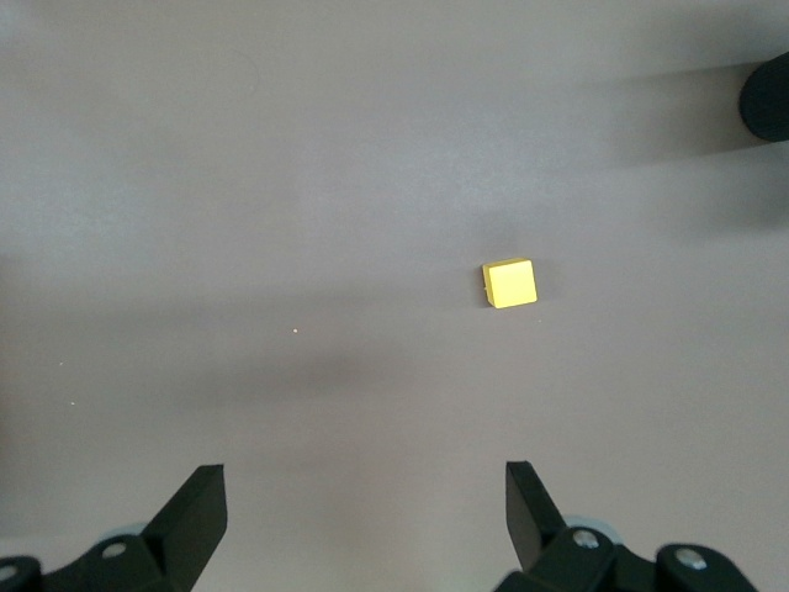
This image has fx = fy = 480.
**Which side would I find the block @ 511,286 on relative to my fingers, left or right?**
Right.

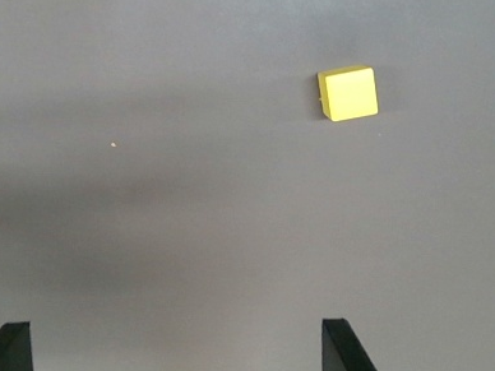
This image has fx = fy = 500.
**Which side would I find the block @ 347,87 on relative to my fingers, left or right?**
Right.

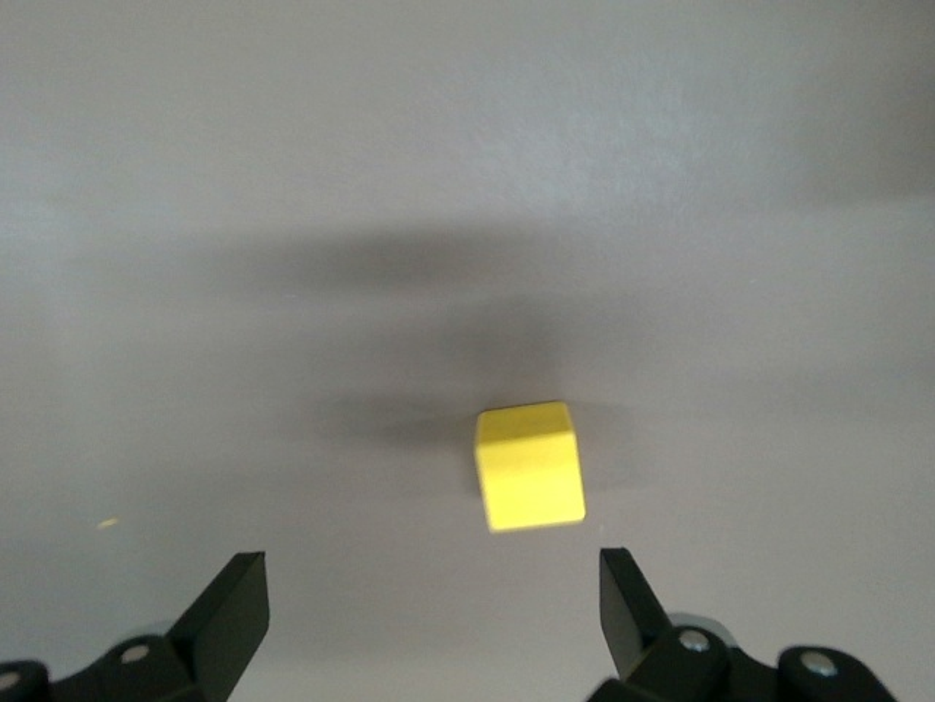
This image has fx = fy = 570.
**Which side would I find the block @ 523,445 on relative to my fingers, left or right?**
Right.

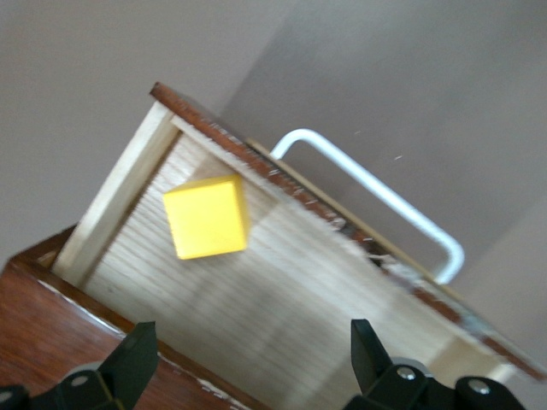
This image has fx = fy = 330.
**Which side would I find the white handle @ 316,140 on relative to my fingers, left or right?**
Right.

